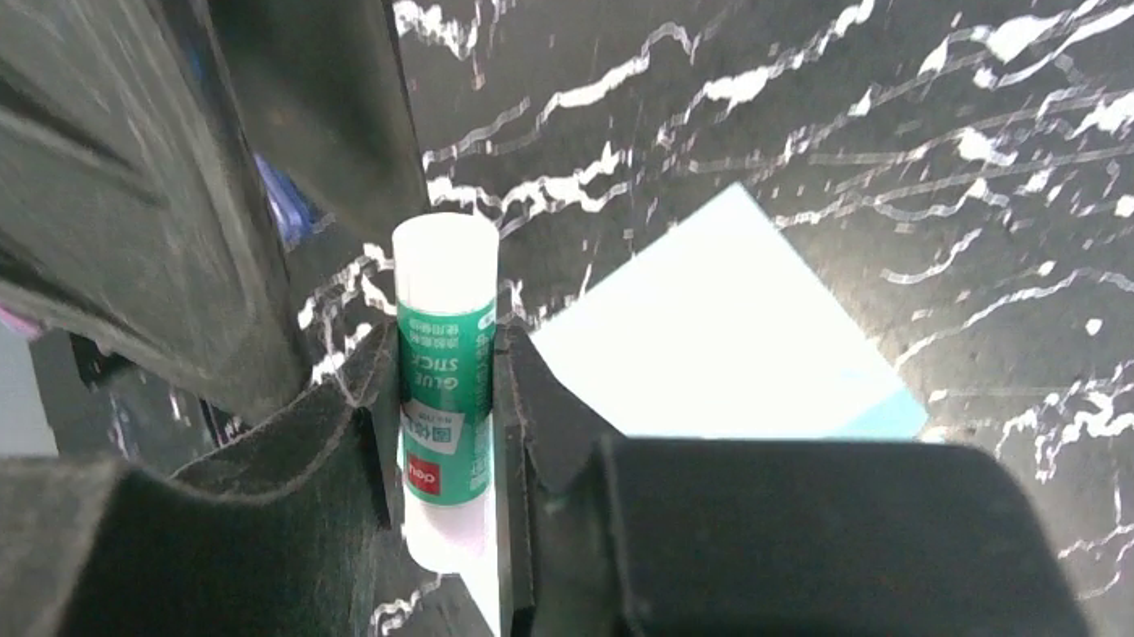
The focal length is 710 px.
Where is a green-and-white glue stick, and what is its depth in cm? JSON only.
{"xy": [443, 240], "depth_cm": 12.4}
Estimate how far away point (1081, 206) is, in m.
0.277
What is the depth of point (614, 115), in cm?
35.1
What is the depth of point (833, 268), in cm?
30.7
